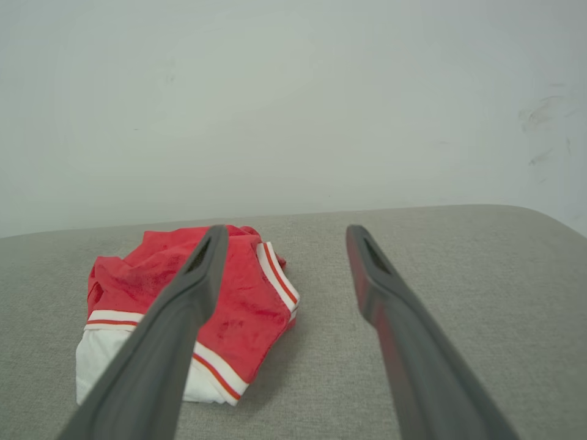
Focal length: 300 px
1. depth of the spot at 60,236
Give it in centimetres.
I'd say 54.5 centimetres.
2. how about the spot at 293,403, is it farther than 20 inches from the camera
Nope.
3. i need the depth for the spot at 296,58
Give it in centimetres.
Depth: 57.8 centimetres.
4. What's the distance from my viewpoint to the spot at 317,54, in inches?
Depth: 22.6 inches.
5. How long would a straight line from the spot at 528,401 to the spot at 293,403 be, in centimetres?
Estimated: 16.7 centimetres.
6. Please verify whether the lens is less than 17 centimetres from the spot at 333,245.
Nope.
